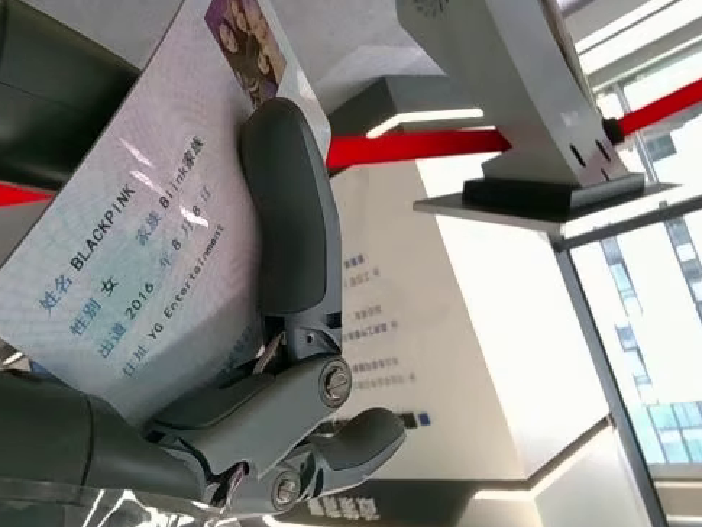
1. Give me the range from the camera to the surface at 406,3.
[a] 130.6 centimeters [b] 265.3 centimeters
[a]
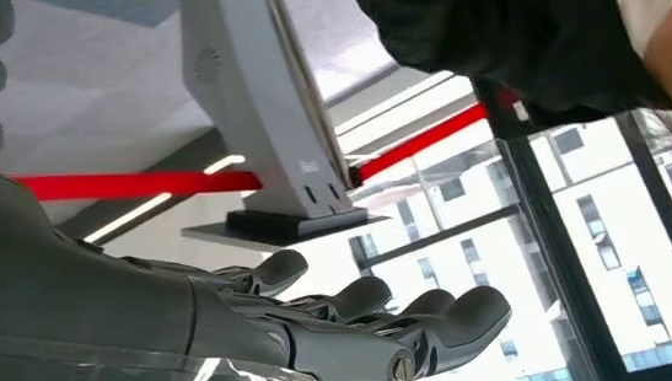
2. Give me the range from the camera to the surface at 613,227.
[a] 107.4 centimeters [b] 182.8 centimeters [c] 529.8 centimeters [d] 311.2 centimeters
[d]
